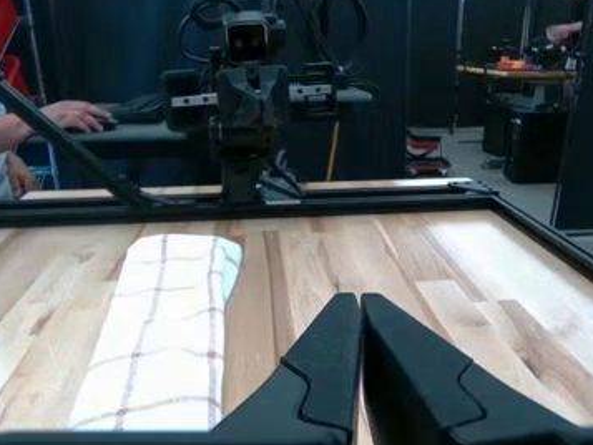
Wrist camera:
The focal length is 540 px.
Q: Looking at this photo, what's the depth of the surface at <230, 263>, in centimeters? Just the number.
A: 61.2
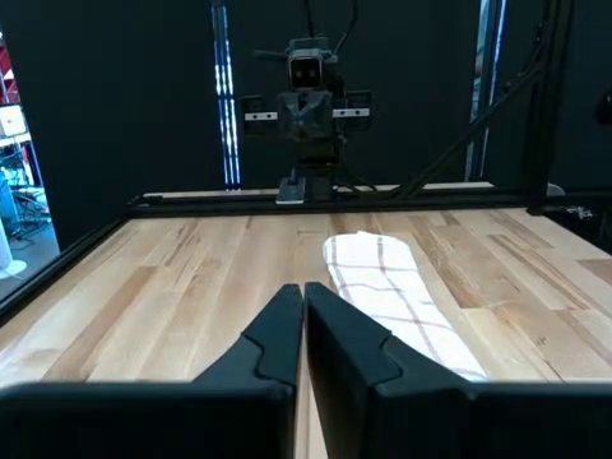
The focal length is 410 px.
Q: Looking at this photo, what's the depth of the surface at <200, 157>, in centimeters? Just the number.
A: 117.0
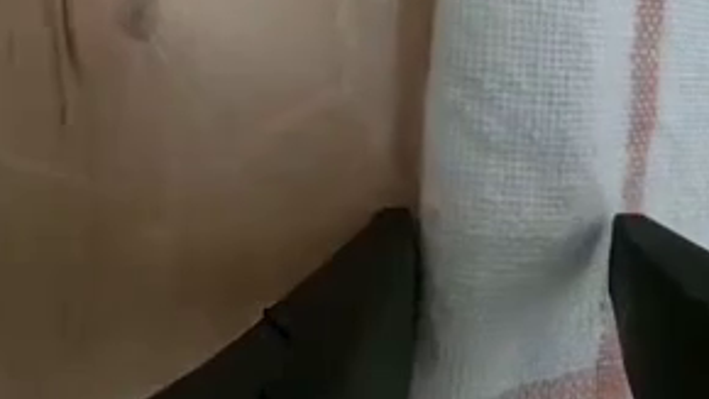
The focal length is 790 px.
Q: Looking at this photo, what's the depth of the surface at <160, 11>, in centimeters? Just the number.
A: 9.2
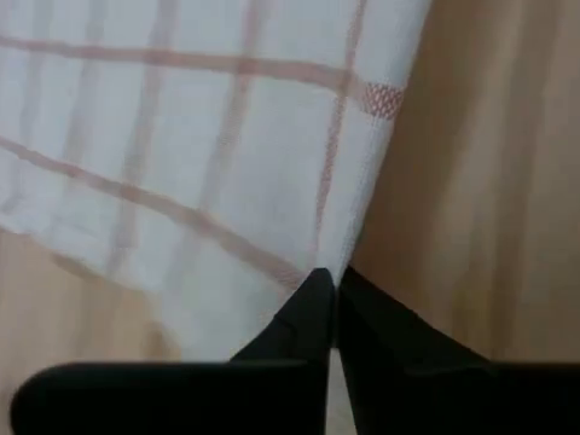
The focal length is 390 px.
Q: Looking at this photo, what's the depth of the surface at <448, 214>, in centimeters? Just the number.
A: 11.5
